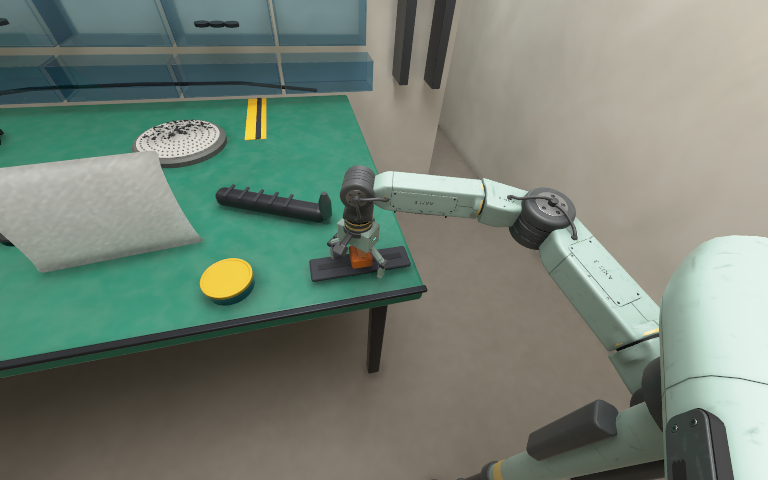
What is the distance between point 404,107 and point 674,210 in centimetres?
143.3

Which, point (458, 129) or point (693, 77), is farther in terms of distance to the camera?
point (458, 129)

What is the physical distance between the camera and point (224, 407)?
1234 millimetres

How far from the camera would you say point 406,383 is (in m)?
1.340

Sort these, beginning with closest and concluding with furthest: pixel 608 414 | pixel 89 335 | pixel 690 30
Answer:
pixel 608 414 → pixel 89 335 → pixel 690 30

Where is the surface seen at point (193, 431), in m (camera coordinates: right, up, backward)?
(-0.720, -0.723, -1.173)

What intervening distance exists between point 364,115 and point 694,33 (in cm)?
145.7

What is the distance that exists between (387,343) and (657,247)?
1183 mm

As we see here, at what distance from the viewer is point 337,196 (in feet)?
3.336

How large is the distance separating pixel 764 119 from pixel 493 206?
0.995 metres

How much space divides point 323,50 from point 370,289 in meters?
1.415

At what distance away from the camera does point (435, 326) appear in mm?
1534

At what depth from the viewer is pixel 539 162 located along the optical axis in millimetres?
1785

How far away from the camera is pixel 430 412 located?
4.162 feet

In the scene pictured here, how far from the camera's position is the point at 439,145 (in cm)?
273.5

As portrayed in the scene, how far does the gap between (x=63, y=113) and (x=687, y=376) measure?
193.8 centimetres

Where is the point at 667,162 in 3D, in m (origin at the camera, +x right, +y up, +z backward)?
(1.055, 0.288, -1.155)

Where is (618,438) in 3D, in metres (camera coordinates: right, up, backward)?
(0.229, -0.194, -0.303)

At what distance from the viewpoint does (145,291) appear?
0.734 m

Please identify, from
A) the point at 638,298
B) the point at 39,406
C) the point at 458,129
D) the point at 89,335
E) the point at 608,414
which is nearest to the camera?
the point at 608,414

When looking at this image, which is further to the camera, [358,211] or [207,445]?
[207,445]

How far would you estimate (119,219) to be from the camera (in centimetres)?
71.5

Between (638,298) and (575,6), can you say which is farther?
(575,6)
